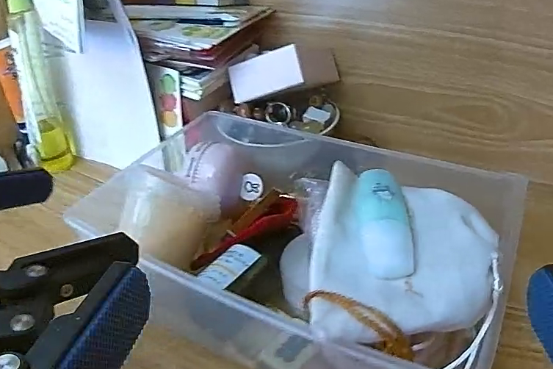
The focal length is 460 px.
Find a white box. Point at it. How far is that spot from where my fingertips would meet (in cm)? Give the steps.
Where the fingertips would meet: pixel (339, 268), depth ≈ 12.9 cm
White box: pixel (291, 66), depth ≈ 36.6 cm
Ahead = object depth − fingertip depth = 36.6 − 12.9 = 23.7 cm
Right of the fingertips ≈ -3.7 cm
Down from the fingertips ≈ -9.9 cm
Distance = √(ahead² + right² + down²) = √(23.7² + (-3.7)² + (-9.9)²) = 25.9 cm
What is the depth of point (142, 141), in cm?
39.8
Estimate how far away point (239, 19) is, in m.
0.375
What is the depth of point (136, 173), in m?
0.275
